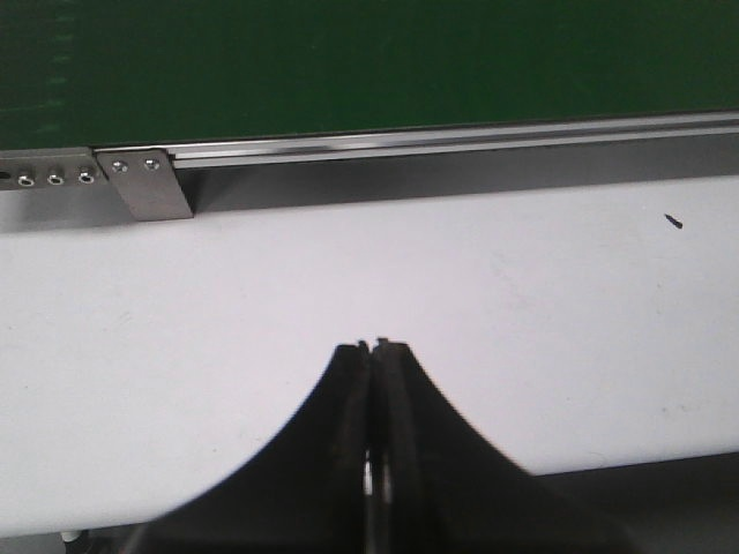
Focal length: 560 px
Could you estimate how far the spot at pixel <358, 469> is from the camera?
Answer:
73 mm.
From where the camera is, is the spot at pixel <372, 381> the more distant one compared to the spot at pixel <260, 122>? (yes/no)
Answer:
No.
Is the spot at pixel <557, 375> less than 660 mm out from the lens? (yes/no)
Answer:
Yes.
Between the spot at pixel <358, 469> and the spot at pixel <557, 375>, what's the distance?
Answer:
267 mm.
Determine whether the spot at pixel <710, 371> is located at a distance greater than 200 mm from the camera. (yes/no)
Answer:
Yes.
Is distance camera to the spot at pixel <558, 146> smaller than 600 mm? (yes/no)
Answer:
Yes.
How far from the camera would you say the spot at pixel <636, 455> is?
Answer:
299 mm.
